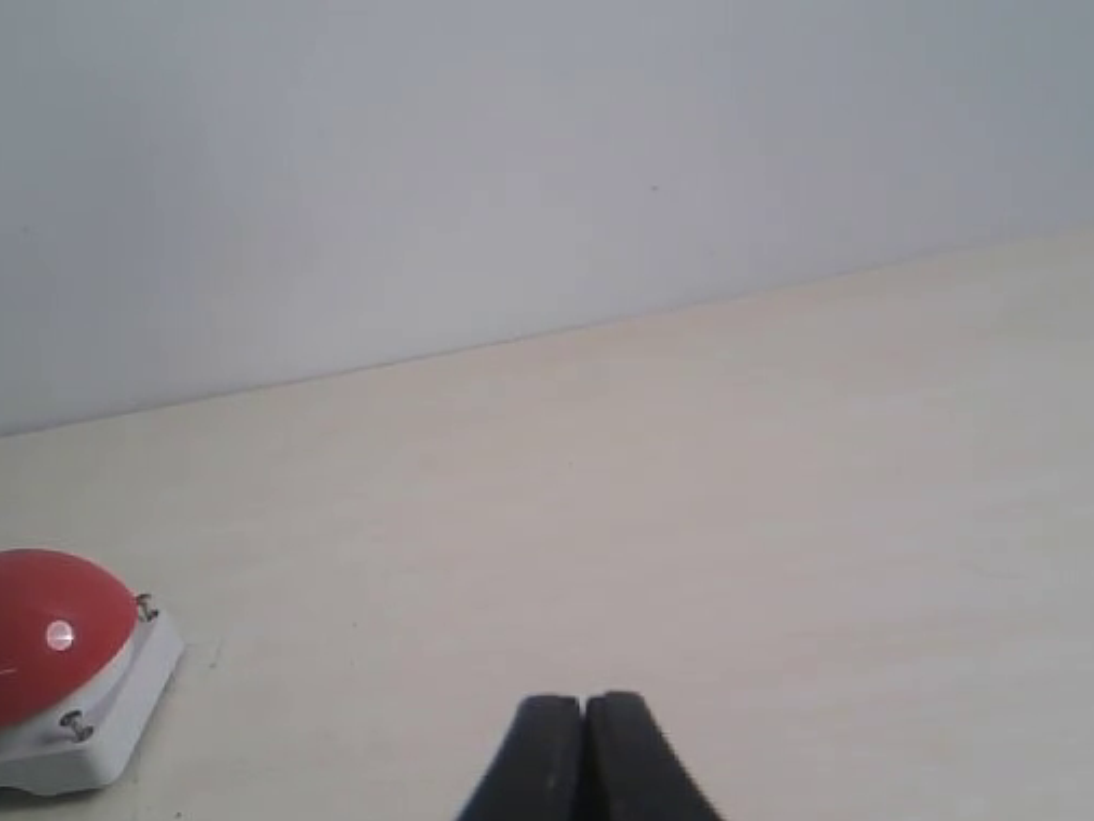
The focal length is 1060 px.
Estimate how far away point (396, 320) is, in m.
0.682
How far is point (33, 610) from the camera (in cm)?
38.4
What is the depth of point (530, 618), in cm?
43.6
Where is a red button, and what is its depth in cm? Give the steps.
Position in the image: (5, 640)
Edges: (33, 549), (33, 793)
Span in the image = 793 - 549 = 244 px
Physical span ≈ 8.9 cm
Distance = focal length * physical span / span in the image = 1060 * 8.9 / 244 = 38.7 cm
